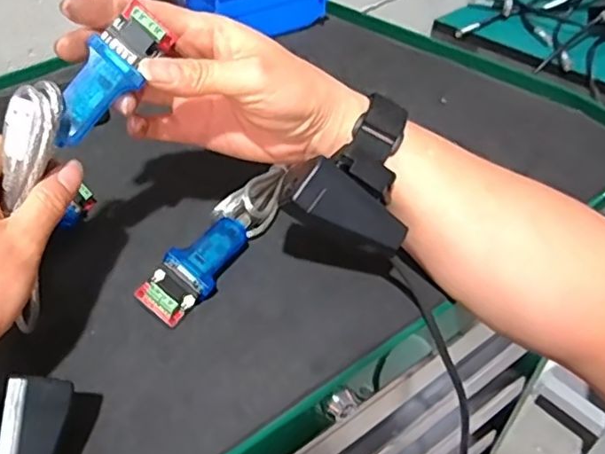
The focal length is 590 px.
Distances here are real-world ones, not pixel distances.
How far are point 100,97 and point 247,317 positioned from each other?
0.501 ft

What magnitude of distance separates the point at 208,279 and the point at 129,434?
107 mm

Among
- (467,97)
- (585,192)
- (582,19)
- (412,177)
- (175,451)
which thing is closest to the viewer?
(175,451)

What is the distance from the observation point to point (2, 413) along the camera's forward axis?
237mm

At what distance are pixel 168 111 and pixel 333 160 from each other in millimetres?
106

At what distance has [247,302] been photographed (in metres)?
0.363

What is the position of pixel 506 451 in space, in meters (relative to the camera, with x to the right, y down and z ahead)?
(0.397, 0.451, 1.248)

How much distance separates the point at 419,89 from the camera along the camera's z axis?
588mm

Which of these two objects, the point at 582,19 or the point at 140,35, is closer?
the point at 140,35

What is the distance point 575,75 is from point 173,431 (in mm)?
799

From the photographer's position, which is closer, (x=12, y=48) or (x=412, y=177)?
(x=412, y=177)

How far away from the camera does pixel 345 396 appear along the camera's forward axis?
1.125 feet

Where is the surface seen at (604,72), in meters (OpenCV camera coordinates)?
(0.396, -0.206, 0.893)

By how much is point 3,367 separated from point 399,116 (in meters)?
0.266

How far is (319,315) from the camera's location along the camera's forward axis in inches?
13.97

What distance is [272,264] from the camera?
1.286 feet

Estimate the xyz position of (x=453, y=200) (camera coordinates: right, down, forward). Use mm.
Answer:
(82, -14, 352)

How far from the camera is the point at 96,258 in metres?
0.390

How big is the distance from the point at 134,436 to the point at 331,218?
0.156 m

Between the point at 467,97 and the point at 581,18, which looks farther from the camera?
the point at 581,18

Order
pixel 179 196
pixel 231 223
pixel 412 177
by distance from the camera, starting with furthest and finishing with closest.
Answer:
pixel 179 196 > pixel 231 223 > pixel 412 177

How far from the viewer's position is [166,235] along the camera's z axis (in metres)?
0.406

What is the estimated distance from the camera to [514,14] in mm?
1020
